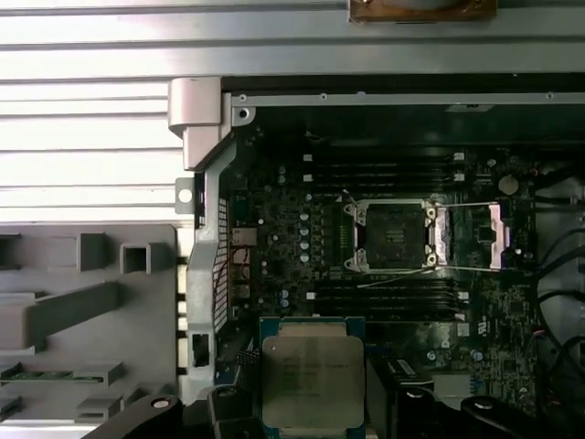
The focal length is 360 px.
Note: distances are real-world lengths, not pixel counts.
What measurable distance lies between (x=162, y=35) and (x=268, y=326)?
1.227 ft

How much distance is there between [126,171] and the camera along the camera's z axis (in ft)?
1.300

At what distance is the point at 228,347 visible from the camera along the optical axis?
28.8cm

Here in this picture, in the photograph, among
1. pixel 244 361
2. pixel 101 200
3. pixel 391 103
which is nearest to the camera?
pixel 244 361

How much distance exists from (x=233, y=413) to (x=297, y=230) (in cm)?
27.4

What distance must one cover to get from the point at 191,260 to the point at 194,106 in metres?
0.095

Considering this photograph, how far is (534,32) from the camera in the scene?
1.277 feet

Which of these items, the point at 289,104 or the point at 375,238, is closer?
the point at 289,104

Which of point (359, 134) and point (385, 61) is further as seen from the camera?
point (385, 61)

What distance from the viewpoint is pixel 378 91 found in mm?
221

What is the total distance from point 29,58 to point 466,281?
0.531 meters

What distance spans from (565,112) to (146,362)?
16.90 inches

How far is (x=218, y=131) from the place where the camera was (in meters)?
0.225

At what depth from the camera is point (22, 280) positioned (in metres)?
0.388

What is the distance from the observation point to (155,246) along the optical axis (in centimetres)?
36.0

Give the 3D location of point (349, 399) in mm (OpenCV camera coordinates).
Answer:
(24, 73, 150)

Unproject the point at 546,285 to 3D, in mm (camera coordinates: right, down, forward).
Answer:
(266, 65, 374)

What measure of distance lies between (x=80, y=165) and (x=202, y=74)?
0.168 metres

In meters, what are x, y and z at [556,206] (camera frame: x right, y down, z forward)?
(0.279, -0.018, 0.377)

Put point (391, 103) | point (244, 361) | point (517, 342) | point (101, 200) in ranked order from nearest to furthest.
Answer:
point (244, 361) → point (391, 103) → point (517, 342) → point (101, 200)

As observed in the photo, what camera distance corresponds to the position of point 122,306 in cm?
38.7

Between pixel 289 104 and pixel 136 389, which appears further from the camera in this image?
pixel 136 389

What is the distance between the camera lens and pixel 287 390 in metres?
0.150
